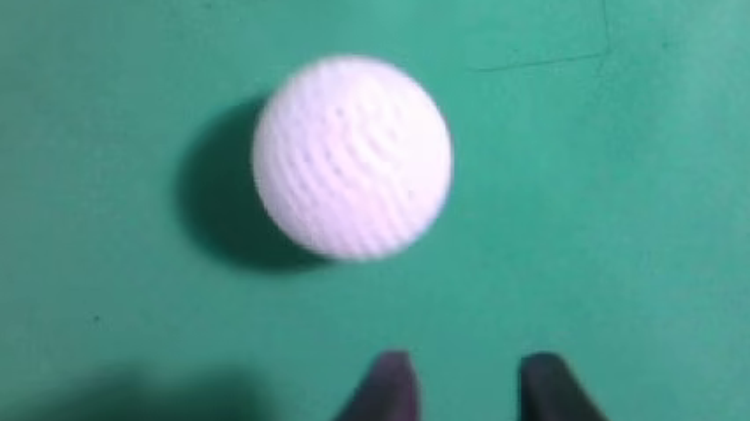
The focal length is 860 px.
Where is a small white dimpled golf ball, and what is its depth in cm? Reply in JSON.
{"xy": [352, 145], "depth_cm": 15.3}
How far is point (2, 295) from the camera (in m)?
0.208
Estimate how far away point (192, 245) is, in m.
0.203
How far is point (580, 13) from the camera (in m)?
0.193
